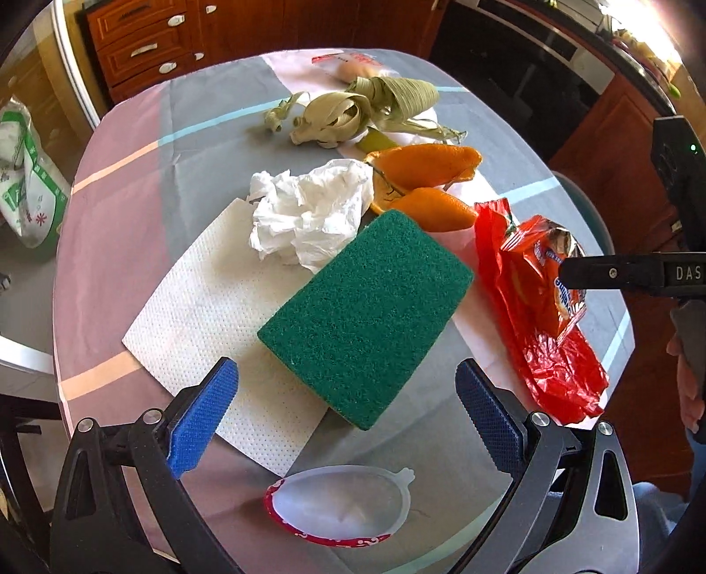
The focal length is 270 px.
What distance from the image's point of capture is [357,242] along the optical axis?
148 millimetres

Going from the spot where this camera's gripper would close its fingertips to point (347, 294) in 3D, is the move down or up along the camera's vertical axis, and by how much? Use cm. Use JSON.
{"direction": "up", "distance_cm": 3.1}

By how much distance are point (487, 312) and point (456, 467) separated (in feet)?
0.363

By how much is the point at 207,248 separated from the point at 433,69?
0.471 metres

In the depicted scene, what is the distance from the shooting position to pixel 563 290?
149 millimetres

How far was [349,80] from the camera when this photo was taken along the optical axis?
0.261m

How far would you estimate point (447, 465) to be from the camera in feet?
0.442

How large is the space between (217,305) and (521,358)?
20.9 centimetres

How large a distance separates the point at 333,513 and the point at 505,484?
0.125m

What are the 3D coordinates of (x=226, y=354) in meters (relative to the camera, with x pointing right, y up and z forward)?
(-0.069, -0.039, 0.144)

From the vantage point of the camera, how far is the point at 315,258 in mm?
151

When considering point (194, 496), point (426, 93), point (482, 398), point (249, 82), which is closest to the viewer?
point (482, 398)

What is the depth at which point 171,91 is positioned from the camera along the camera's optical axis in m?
0.241

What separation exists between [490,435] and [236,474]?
13.2 centimetres

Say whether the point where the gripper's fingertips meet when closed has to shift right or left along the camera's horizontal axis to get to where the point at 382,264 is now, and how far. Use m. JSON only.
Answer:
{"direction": "right", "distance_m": 0.020}

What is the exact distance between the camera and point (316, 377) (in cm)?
11.9

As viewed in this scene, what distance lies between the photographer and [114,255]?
0.506 feet

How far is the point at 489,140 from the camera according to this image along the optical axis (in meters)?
0.270

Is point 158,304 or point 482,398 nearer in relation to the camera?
point 482,398

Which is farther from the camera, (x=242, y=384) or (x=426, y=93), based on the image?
(x=426, y=93)

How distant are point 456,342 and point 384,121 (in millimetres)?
187

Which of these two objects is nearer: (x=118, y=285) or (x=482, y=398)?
(x=482, y=398)

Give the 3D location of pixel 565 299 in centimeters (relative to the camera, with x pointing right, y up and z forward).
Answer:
(16.0, -0.9, 14.9)

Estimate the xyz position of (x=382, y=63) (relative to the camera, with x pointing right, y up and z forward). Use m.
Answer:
(0.060, 0.357, 0.322)

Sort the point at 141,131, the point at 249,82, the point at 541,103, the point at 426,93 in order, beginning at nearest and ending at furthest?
1. the point at 426,93
2. the point at 141,131
3. the point at 249,82
4. the point at 541,103

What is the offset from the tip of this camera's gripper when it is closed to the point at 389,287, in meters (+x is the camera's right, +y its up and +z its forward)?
(0.024, 0.035, 0.010)

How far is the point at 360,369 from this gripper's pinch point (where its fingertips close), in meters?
0.011
